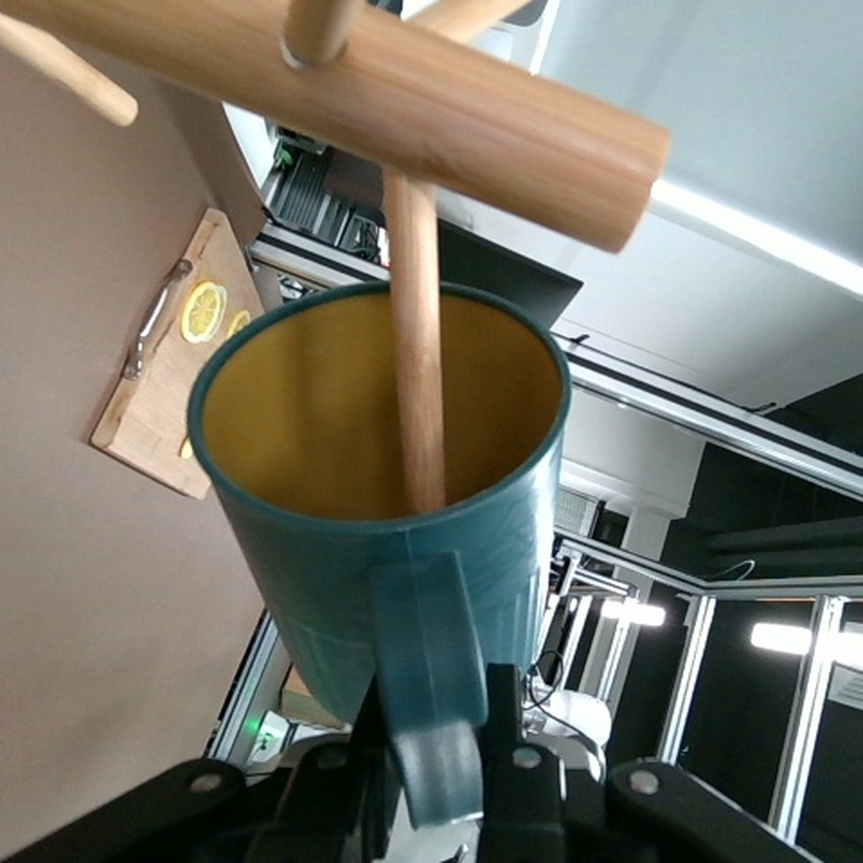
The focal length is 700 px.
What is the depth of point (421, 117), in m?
0.12
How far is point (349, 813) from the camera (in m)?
0.10
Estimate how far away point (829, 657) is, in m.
1.39
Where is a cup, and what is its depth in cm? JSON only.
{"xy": [378, 588], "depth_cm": 12.0}
